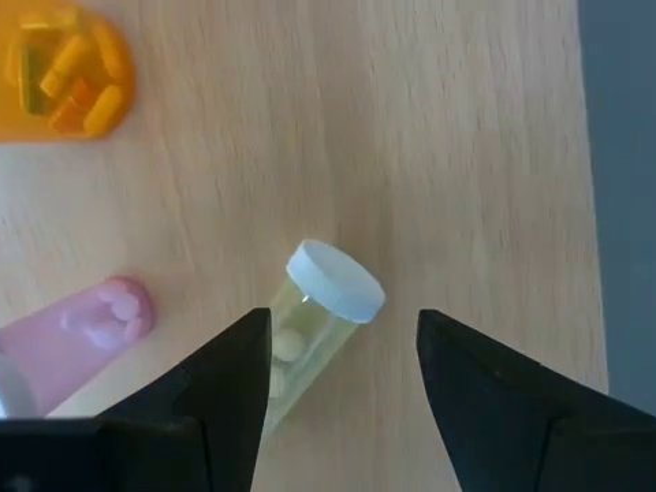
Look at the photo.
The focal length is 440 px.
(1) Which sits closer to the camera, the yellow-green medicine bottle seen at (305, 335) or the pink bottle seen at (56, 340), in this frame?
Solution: the pink bottle
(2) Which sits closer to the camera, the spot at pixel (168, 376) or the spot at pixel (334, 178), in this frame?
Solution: the spot at pixel (168, 376)
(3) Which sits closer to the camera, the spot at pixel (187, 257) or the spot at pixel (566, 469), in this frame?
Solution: the spot at pixel (566, 469)
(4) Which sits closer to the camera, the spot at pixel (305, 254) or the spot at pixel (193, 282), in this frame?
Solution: the spot at pixel (305, 254)
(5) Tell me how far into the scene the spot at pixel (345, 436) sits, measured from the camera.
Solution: 14.4cm
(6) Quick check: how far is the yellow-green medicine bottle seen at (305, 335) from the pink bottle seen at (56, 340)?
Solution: 6.5cm
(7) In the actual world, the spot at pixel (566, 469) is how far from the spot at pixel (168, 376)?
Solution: 5.7cm
